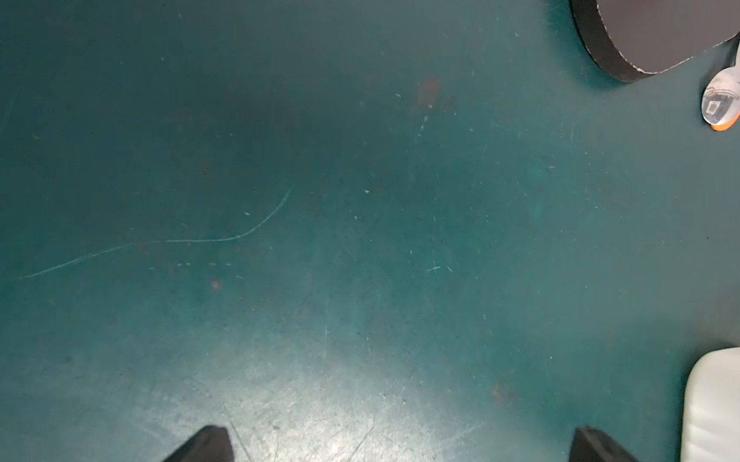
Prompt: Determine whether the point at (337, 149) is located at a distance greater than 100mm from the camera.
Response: Yes.

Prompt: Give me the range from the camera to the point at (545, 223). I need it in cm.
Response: ~24.3cm.

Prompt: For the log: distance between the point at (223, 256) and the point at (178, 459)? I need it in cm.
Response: ~10.3cm.

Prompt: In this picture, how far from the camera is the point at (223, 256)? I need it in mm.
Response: ~176mm.

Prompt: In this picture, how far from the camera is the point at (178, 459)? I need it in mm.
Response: ~84mm.

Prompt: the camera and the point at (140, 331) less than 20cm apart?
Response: Yes.

